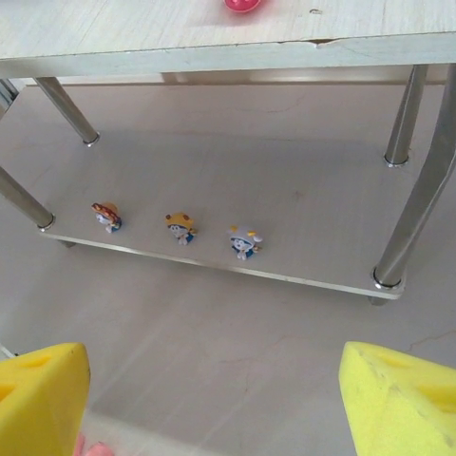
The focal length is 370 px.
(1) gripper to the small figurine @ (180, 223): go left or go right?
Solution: left
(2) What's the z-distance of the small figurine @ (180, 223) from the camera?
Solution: 44.3 cm
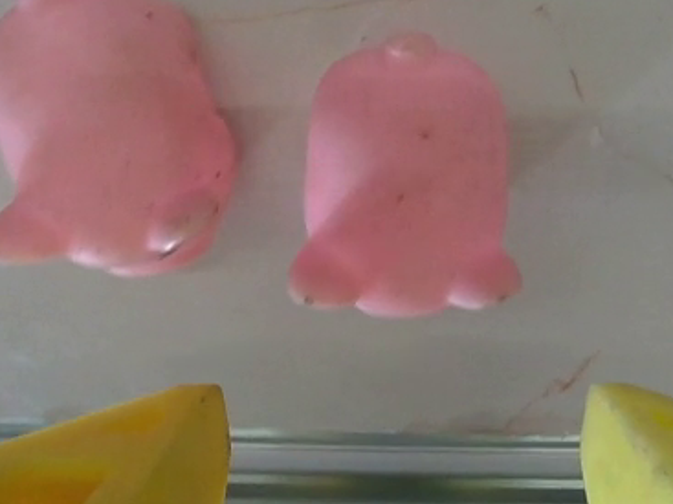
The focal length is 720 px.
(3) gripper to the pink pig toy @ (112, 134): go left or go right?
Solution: left
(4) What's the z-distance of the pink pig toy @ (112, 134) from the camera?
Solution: 10.0 cm
